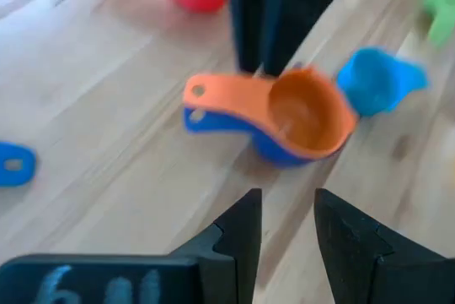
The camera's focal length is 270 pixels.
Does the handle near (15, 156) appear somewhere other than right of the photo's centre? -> Yes.
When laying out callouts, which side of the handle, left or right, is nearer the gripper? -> Right.
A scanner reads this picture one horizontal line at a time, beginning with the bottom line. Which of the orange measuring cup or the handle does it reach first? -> The handle.
